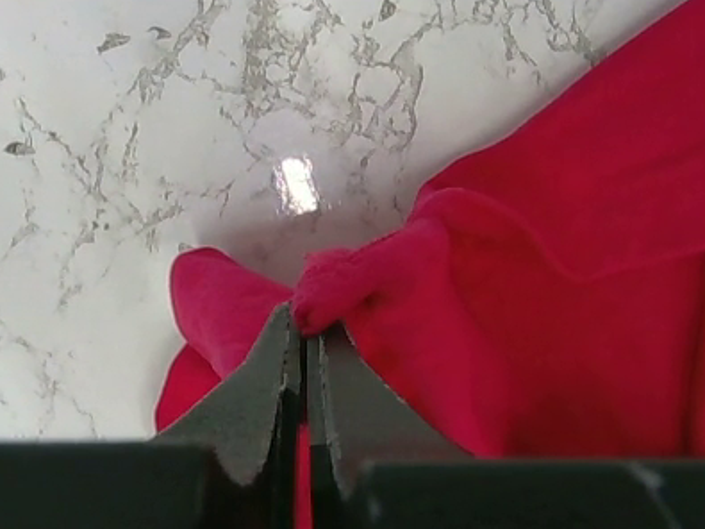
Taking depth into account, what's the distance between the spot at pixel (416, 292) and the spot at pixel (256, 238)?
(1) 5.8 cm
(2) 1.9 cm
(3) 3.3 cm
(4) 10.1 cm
4
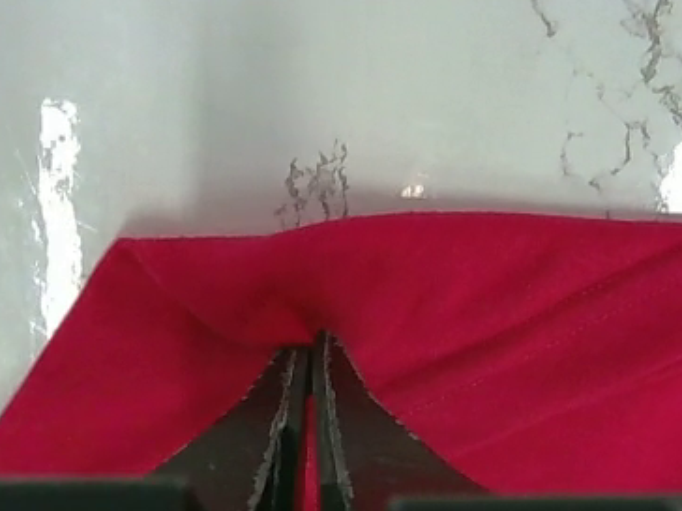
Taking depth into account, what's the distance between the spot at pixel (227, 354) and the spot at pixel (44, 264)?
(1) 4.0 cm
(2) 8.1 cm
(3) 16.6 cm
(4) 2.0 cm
1
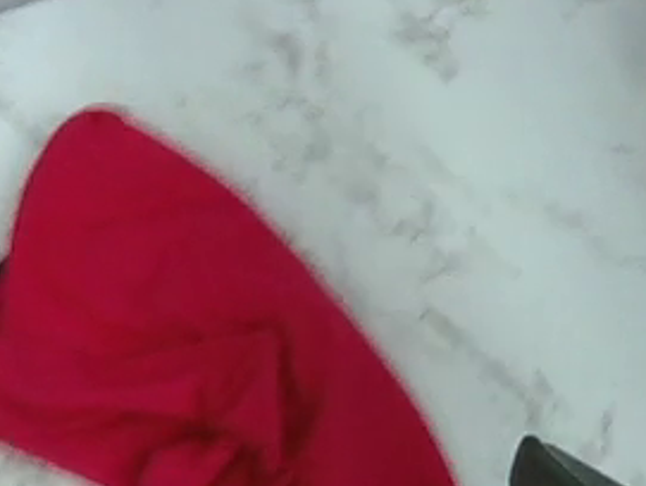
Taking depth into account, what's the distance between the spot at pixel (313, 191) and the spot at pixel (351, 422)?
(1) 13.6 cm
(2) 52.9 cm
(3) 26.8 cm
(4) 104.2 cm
1
